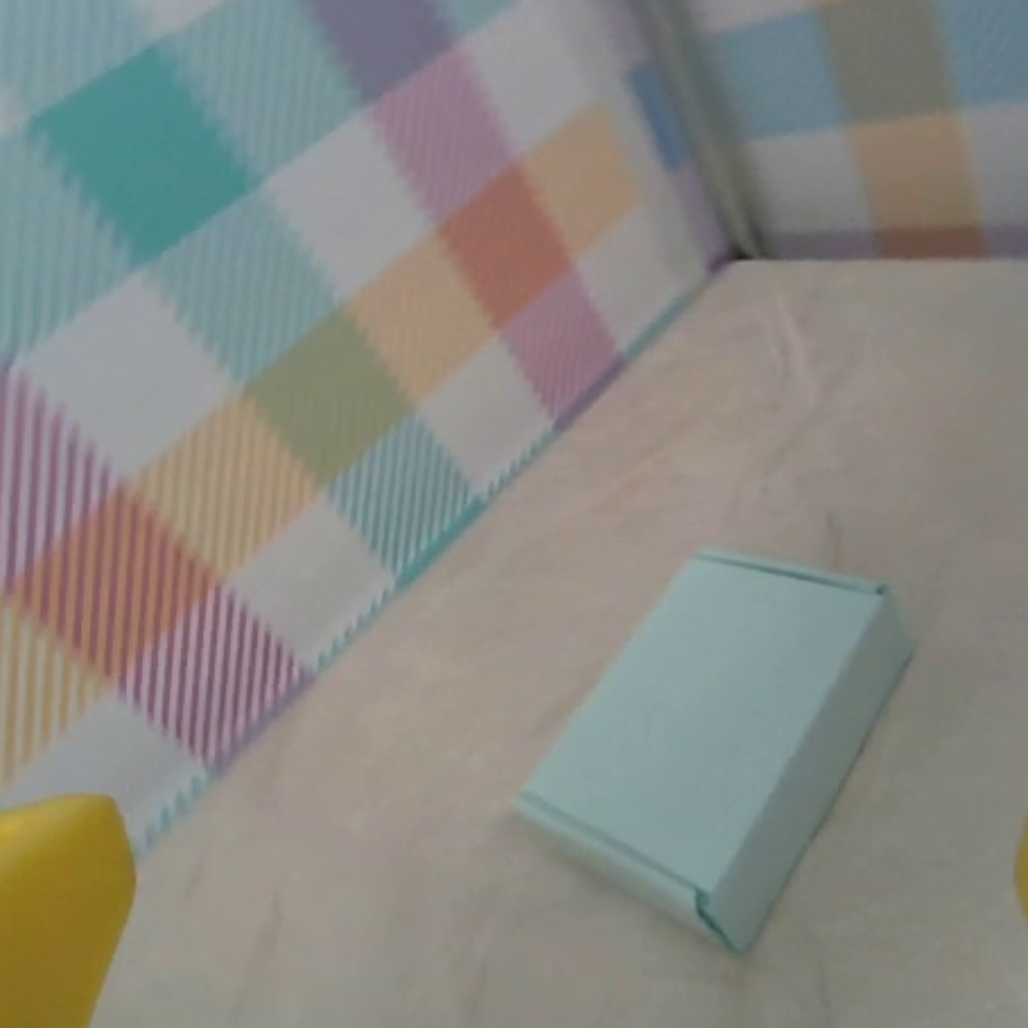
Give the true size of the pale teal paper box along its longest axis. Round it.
about 15 cm
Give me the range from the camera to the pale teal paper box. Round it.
about 34 cm
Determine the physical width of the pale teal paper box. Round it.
about 11 cm
